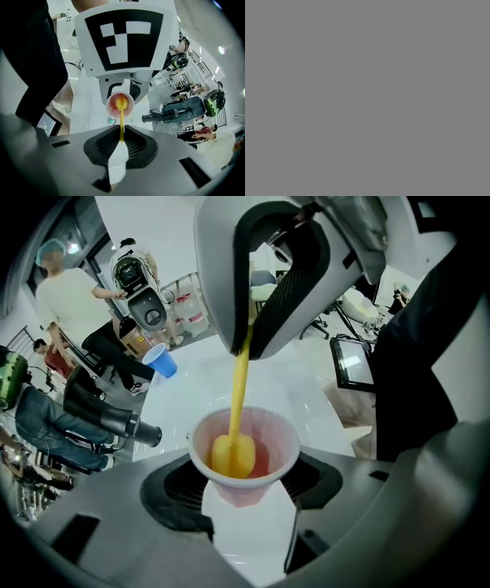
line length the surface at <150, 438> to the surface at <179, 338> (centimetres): 170.8
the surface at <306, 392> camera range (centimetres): 20.7
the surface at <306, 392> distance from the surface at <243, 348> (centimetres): 18.3
